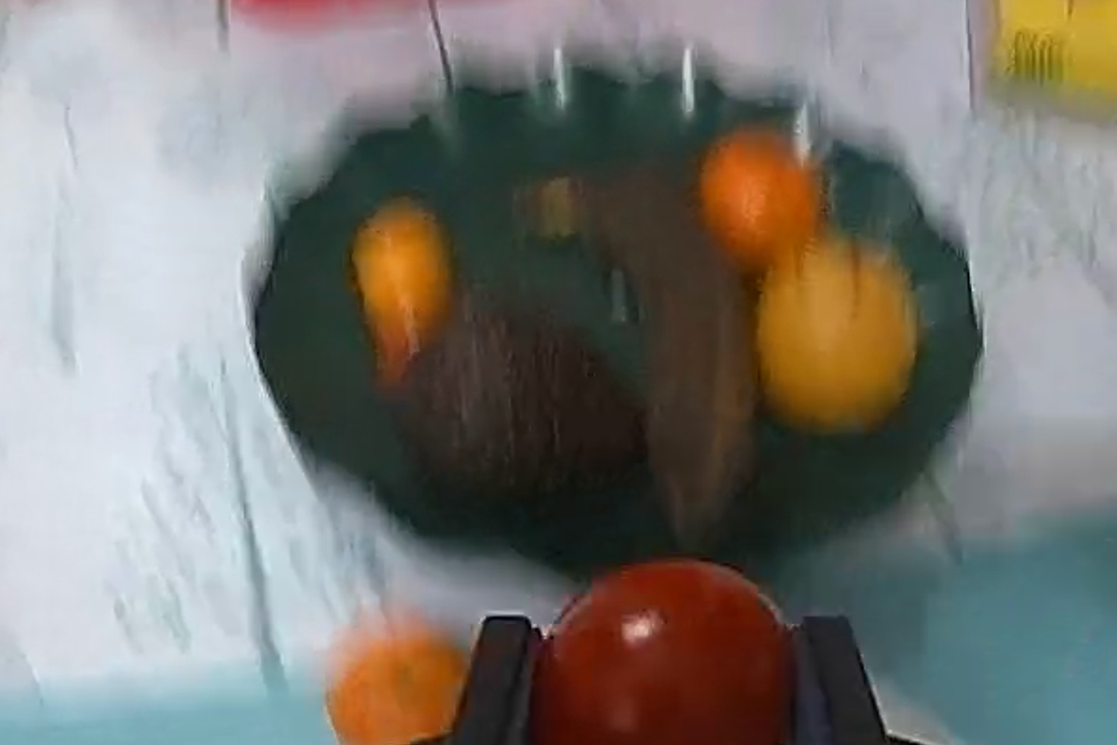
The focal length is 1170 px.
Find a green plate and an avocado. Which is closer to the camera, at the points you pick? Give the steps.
Green plate: at (594, 118), depth ≈ 45.1 cm
Avocado: at (511, 399), depth ≈ 30.7 cm
Compare the depths: 30.7 < 45.1
Answer: avocado
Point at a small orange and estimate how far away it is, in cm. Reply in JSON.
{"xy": [762, 195], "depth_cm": 39.2}
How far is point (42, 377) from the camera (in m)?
0.363
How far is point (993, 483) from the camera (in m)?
0.367
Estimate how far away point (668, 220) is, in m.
0.378
